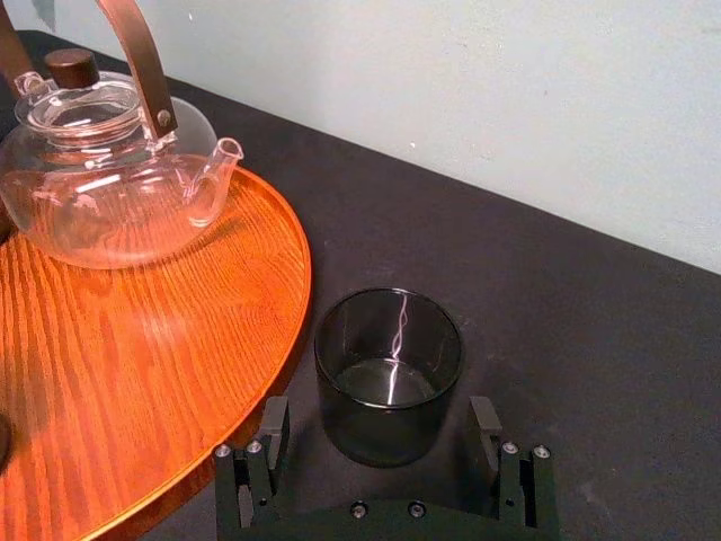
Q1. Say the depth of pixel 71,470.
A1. 208 mm

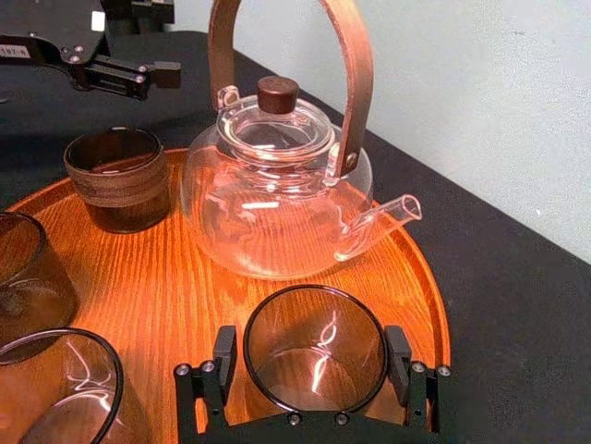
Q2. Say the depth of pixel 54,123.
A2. 423 mm

